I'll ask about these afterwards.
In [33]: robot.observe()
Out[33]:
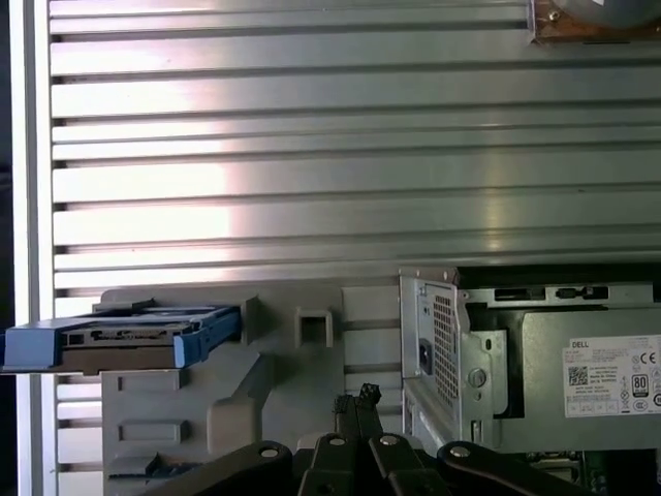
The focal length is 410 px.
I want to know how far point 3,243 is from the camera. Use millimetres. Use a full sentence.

Seen from the camera, point 3,243 lies at a depth of 400 millimetres.

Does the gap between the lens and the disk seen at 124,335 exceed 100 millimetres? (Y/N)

Y

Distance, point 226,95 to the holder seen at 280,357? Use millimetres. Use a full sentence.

Taking depth into account, point 226,95 and the holder seen at 280,357 are 246 millimetres apart.

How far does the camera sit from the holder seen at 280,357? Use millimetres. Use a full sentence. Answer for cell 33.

The camera sees the holder seen at 280,357 at a depth of 367 millimetres.

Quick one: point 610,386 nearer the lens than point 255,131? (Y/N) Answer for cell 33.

Y

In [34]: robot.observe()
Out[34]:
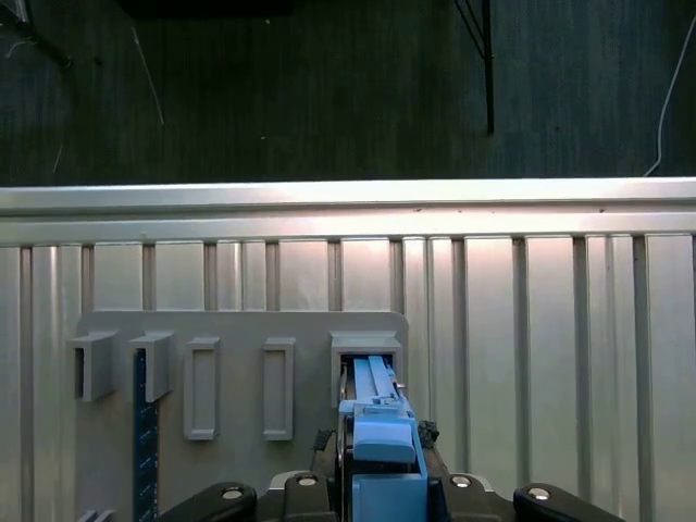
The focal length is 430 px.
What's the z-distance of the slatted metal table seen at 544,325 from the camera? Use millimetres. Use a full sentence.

The depth at the slatted metal table seen at 544,325 is 277 millimetres.

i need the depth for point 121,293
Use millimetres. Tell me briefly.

Point 121,293 appears at a camera distance of 272 millimetres.

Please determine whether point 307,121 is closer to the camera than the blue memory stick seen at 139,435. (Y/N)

N

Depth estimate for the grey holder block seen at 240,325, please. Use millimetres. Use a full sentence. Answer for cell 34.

Looking through the camera, the grey holder block seen at 240,325 is about 265 millimetres away.

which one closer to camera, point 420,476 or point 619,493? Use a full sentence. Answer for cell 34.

Out of point 420,476 and point 619,493, closest to the camera is point 420,476.

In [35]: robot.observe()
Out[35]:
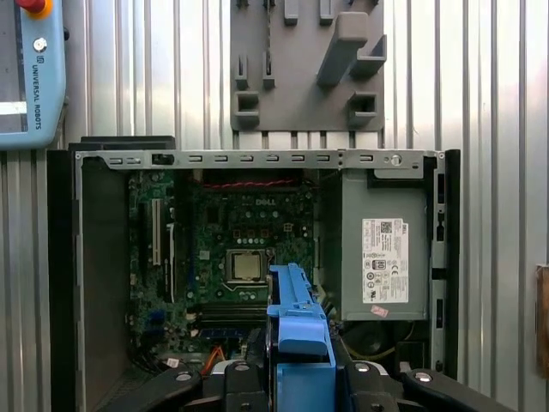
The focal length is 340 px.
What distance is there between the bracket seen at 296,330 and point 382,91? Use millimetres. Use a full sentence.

The vector from the bracket seen at 296,330 to point 382,91 has a length of 414 millimetres.

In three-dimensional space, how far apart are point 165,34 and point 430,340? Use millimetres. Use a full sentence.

The actual distance between point 165,34 and point 430,340 is close to 484 millimetres.

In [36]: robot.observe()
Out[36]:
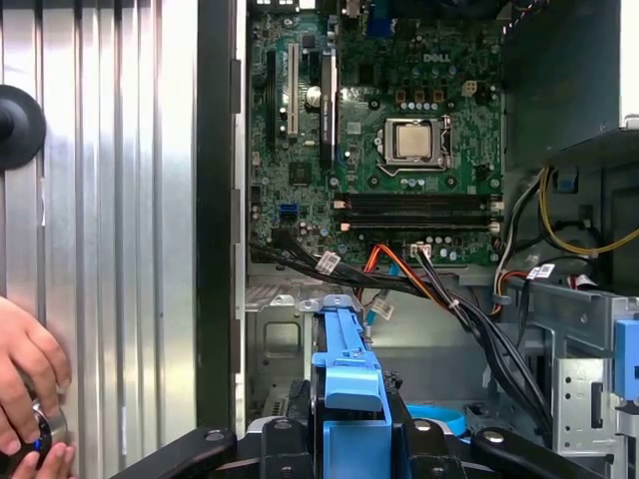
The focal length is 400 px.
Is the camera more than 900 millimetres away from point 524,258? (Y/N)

N

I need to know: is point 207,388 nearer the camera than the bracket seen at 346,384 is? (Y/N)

N

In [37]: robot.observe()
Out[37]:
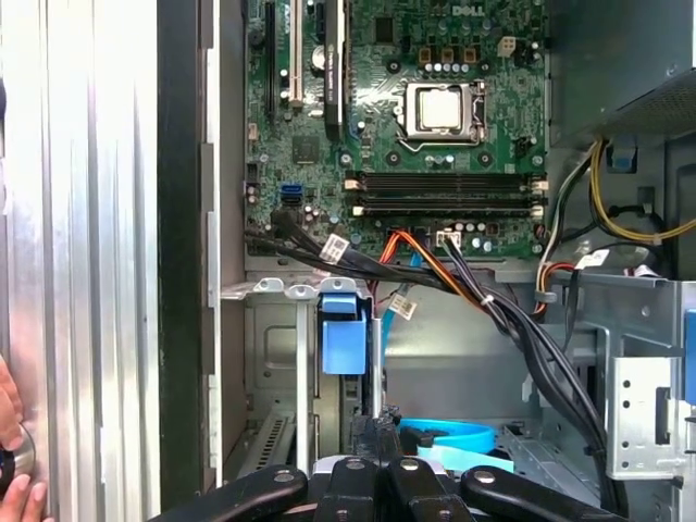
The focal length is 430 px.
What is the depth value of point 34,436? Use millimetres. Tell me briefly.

The distance from the camera to point 34,436 is 368 millimetres.

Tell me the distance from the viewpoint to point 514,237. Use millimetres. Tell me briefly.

Point 514,237 is at a depth of 355 millimetres.

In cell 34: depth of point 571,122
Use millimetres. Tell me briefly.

Point 571,122 appears at a camera distance of 1122 millimetres.

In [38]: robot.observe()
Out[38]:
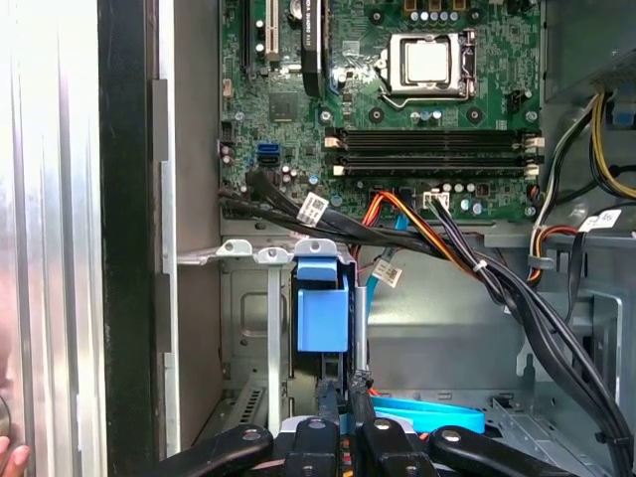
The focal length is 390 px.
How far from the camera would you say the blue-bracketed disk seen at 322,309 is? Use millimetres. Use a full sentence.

The blue-bracketed disk seen at 322,309 sits 166 millimetres from the camera.

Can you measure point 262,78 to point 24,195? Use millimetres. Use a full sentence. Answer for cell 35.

Point 24,195 lies at a distance from point 262,78 of about 360 millimetres.

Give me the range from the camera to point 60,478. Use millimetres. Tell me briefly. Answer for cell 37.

Along the camera's viewing axis, point 60,478 is 368 millimetres out.

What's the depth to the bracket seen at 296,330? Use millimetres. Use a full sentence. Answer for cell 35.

In camera coordinates, the bracket seen at 296,330 has a depth of 127 millimetres.

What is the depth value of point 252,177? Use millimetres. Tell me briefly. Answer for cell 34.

Looking through the camera, point 252,177 is about 1100 millimetres away.

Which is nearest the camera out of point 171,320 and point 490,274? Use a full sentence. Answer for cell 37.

Weighing point 171,320 against point 490,274 for camera distance, the nearer is point 171,320.

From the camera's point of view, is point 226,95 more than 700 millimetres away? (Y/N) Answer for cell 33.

N

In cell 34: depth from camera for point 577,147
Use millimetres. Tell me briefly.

The camera is separated from point 577,147 by 1120 millimetres.

